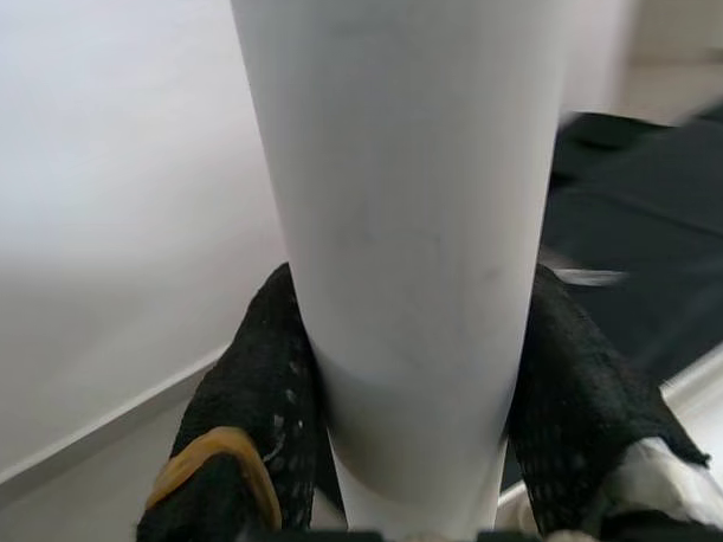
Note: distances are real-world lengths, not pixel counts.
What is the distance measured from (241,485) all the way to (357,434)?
0.064ft

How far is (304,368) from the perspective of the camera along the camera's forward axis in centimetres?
6.7

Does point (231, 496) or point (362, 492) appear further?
point (362, 492)

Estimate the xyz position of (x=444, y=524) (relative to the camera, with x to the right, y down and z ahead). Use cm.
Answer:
(1.5, 4.5, 8.5)

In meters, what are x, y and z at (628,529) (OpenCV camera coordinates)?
(0.035, 0.034, 0.062)

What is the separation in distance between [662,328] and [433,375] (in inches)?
8.97

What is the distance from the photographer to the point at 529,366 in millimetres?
69

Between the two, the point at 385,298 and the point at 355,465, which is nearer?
the point at 385,298

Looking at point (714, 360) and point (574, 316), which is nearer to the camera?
point (574, 316)

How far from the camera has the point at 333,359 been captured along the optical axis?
66 mm

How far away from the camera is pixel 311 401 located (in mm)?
67

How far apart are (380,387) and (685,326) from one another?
23.7 centimetres

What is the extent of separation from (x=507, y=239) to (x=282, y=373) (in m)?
0.03

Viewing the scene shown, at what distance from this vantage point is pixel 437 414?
0.217 ft

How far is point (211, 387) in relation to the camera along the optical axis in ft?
0.20

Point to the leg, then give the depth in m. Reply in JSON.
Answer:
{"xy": [400, 226], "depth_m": 0.056}

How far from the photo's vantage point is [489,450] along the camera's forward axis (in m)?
0.08

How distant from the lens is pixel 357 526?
91mm
